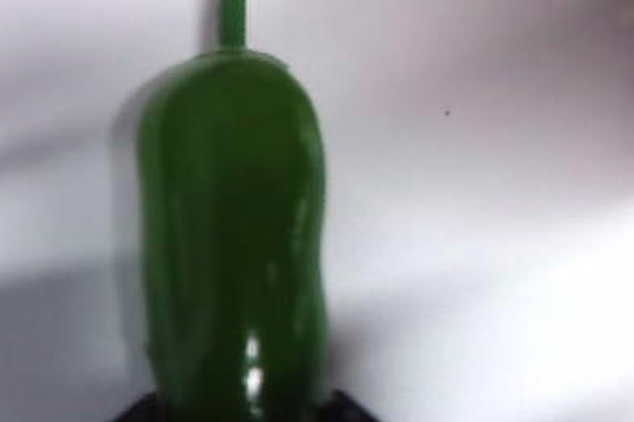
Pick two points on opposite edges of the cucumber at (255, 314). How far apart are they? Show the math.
Real span ≈ 3.1 cm
Edge pixels: (145, 318), (325, 312)
Span in the image = sqrt((325 - 145)^2 + (318 - 312)^2) = 180 px
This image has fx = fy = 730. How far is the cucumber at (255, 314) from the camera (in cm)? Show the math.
Depth = focal length * real span / span in the image = 730 * 3.1 / 180 = 12.6 cm
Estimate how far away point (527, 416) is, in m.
0.147
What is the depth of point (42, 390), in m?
0.140
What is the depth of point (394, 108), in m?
0.145
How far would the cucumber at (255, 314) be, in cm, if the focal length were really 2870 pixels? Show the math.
Depth = focal length * real span / span in the image = 2870 * 3.1 / 180 = 49.4 cm
